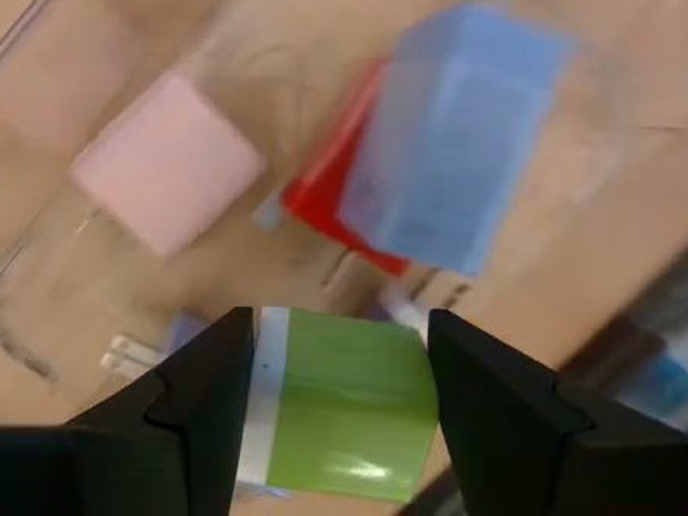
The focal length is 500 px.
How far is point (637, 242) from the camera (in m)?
0.21
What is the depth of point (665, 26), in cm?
18.7
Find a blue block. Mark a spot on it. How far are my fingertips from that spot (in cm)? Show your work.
Where the fingertips would meet: pixel (337, 331), depth ≈ 11.0 cm
Blue block: pixel (465, 97), depth ≈ 10.5 cm
Forward = object depth - fingertip depth = 10.5 - 11.0 = -0.5 cm
Right of the fingertips ≈ 2.7 cm
Down from the fingertips ≈ -5.0 cm
Straight-line distance = √(forward² + right² + down²) = √((-0.5)² + 2.7² + (-5.0)²) = 5.7 cm
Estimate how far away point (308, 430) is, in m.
0.09
